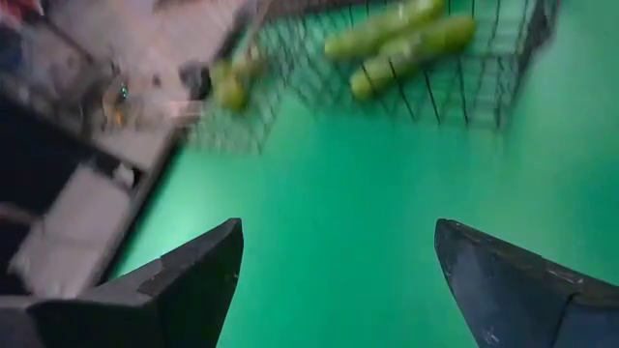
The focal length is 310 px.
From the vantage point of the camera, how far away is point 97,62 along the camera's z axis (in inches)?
118.63

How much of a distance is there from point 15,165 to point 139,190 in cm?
234.0

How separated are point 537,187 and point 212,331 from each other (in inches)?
12.00

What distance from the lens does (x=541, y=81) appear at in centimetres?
32.7

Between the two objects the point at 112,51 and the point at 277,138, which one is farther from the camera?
the point at 112,51

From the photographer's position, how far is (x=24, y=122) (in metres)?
1.37

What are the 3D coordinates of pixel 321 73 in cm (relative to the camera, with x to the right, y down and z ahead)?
(1.4, -15.6, 47.0)

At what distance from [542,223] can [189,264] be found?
0.30 meters

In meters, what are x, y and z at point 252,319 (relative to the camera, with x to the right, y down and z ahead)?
(-0.063, 0.150, 0.330)

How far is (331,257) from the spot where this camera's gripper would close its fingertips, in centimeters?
22.8

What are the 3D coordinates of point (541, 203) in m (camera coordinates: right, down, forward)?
(0.201, 0.023, 0.273)

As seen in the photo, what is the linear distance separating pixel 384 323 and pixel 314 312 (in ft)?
0.23

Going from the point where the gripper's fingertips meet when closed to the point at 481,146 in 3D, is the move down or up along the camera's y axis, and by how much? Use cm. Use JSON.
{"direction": "up", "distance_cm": 5.1}

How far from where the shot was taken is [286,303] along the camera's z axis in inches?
12.74

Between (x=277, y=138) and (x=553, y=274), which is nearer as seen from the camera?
(x=553, y=274)

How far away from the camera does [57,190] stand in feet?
7.57

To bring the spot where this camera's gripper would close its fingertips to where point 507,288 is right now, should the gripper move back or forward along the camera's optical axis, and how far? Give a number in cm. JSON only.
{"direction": "back", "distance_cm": 3.7}

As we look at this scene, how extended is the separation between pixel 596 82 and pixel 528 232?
172 mm

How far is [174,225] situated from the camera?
443 mm

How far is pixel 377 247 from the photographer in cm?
31.3

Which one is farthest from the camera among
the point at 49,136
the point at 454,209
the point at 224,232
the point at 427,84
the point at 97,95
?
the point at 97,95

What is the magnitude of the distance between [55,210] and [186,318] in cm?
290.5

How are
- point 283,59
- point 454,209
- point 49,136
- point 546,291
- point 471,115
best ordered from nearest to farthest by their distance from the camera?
point 546,291
point 454,209
point 471,115
point 283,59
point 49,136

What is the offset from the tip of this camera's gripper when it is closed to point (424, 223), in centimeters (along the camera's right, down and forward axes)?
(9.9, 2.6, 19.6)

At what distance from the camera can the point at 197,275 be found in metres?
0.07

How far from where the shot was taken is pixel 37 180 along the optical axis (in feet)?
7.20
